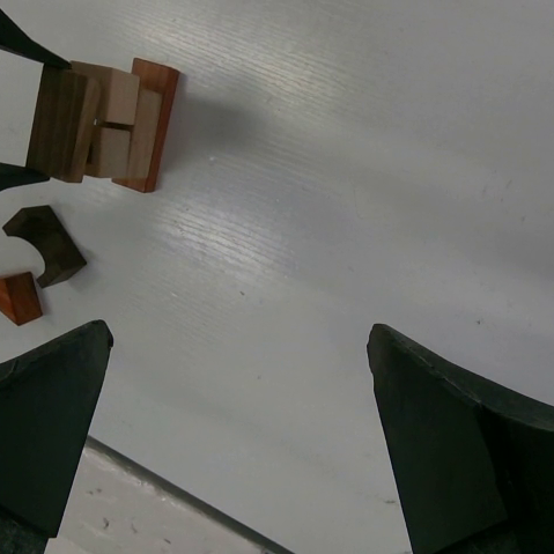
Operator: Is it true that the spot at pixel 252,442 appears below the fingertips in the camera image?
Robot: Yes.
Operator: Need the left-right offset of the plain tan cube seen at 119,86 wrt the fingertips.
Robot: Estimate: 7.4 centimetres left.
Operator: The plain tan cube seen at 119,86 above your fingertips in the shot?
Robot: Yes.
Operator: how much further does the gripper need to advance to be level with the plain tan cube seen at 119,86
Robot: 17.3 centimetres in the pointing direction.
